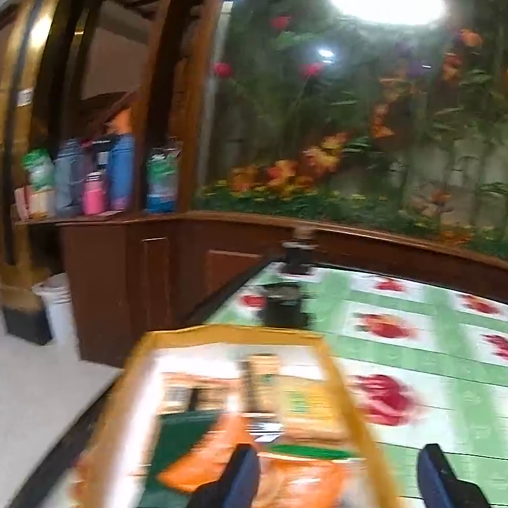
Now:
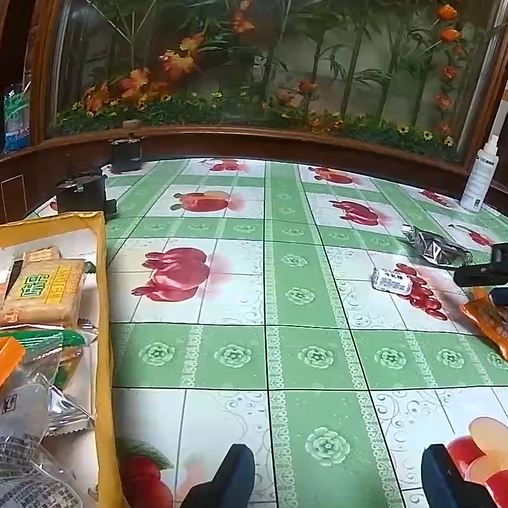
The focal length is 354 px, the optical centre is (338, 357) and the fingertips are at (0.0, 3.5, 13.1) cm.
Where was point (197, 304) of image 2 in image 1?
[410, 431]
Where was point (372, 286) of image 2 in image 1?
out of view
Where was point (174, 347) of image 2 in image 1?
[400, 464]
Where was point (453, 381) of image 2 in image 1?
out of view
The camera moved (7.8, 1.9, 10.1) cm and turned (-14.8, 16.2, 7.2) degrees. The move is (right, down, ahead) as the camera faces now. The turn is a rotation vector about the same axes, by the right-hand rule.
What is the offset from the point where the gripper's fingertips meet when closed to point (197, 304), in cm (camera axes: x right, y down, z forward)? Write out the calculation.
Same point in image 1: (410, 431)
Lens distortion: too large to triangulate
Depth ≈ 24.4 cm
Right of the camera ≈ -10.3 cm
Down from the camera ≈ -3.9 cm
From the fingertips = (right, down, depth) − fingertips = (-10.3, -3.9, 24.4) − (0.0, 3.5, 13.1) = (-10.3, -7.4, 11.3) cm
Between the fingers? no
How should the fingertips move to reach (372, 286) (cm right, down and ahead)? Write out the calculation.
Same point in image 1: out of view, so can't triangulate
Depth ≈ 31.3 cm
Right of the camera ≈ 3.1 cm
Down from the camera ≈ -6.4 cm
From the fingertips = (right, down, depth) − fingertips = (3.1, -6.4, 31.3) − (0.0, 3.5, 13.1) = (3.1, -9.9, 18.2) cm
Between the fingers? no
